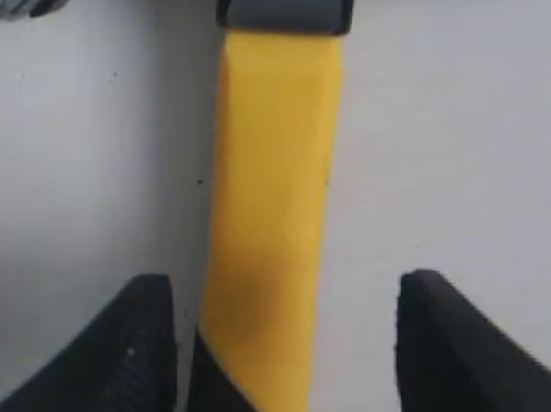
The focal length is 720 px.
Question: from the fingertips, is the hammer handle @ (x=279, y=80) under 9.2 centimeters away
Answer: yes

